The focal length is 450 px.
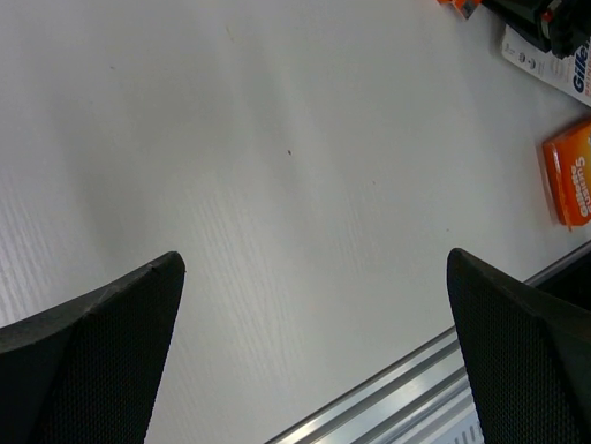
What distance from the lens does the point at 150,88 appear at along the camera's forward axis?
0.984 feet

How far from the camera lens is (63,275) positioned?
0.285 metres

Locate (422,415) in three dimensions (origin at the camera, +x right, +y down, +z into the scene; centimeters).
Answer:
(11.8, 18.0, 41.9)

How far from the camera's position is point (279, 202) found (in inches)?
13.61

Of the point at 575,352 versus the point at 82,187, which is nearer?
the point at 575,352

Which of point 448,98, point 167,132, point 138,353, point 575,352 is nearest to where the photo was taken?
point 575,352

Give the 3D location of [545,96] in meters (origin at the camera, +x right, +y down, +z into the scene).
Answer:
(0.276, -0.138, 0.477)

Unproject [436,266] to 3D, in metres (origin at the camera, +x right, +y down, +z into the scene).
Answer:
(0.132, 0.042, 0.419)

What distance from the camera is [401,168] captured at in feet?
1.296

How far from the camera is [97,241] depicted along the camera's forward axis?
0.292m

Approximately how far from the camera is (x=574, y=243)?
0.514 meters

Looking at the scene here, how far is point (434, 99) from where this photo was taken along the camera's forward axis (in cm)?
40.8

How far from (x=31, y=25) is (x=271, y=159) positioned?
0.171 meters

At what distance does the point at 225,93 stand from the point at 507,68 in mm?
306

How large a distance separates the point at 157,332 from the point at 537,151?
0.474 meters

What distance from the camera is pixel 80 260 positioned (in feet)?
0.946

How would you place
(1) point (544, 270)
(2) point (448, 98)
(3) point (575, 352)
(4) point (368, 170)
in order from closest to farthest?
(3) point (575, 352) → (4) point (368, 170) → (2) point (448, 98) → (1) point (544, 270)

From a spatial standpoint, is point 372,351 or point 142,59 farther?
point 372,351

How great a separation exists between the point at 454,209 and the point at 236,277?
0.727 ft

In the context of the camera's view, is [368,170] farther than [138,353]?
Yes

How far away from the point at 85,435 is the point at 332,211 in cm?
28.9

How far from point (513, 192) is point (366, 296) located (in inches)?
8.13

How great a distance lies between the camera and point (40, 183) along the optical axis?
0.276 meters
